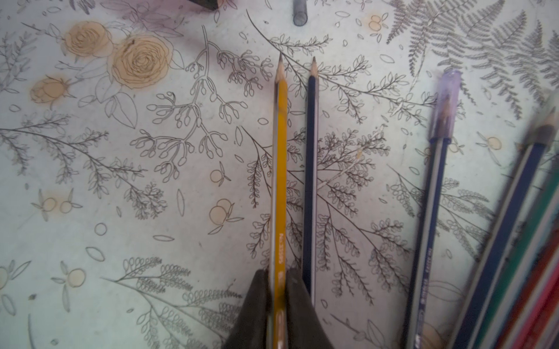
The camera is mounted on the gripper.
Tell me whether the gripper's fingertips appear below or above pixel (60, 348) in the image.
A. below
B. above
B.
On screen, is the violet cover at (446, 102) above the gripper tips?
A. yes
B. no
A.
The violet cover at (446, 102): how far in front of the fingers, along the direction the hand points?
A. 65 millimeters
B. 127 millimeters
A.
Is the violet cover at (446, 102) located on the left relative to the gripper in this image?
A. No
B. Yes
A.
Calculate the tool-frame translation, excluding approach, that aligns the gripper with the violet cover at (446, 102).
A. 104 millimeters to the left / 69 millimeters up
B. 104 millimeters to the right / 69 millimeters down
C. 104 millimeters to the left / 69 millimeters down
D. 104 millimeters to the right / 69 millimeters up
D.
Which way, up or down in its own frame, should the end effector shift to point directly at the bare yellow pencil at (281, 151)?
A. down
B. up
B.
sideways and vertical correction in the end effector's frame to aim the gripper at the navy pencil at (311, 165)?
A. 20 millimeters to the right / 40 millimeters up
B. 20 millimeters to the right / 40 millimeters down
A.
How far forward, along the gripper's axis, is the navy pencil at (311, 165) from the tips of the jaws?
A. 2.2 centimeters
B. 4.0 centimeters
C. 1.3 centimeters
B.
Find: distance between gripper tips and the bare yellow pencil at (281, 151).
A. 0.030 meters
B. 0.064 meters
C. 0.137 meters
B.
